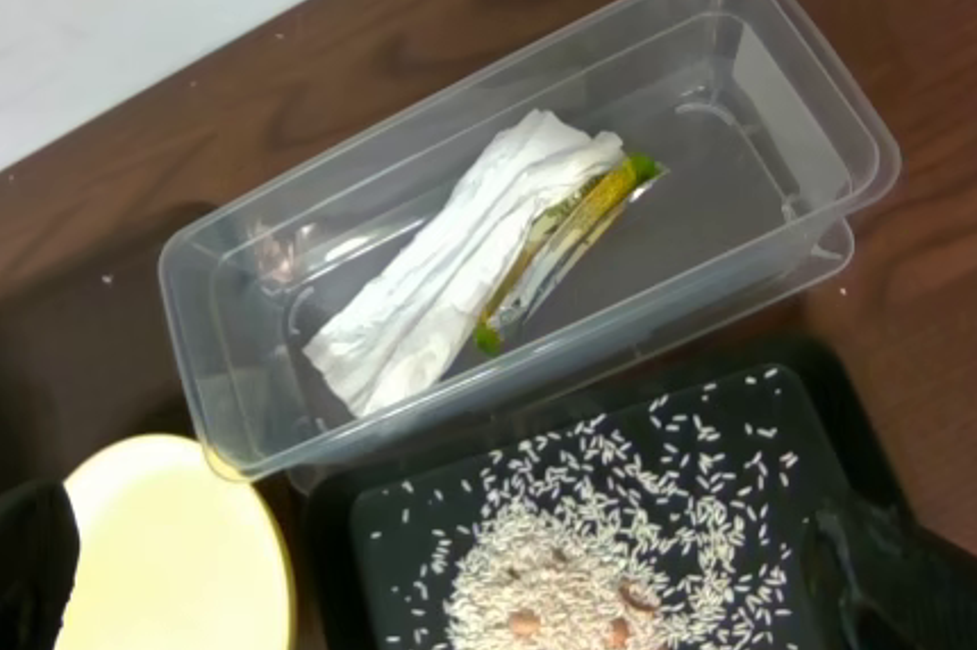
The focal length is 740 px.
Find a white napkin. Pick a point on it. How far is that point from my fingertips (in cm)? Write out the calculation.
Where the fingertips would meet: pixel (428, 547), depth ~ 9.5 cm
White napkin: pixel (382, 348), depth ~ 40.9 cm
Ahead = object depth - fingertip depth = 40.9 - 9.5 = 31.4 cm
Right of the fingertips ~ -2.6 cm
Down from the fingertips ~ 0.5 cm
Total distance = sqrt(ahead**2 + right**2 + down**2) = sqrt(31.4**2 + (-2.6)**2 + 0.5**2) = 31.5 cm
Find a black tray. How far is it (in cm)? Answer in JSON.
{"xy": [782, 380], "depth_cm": 36.3}
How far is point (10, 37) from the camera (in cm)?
46.5
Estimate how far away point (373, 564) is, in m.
0.398
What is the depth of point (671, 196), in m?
0.401
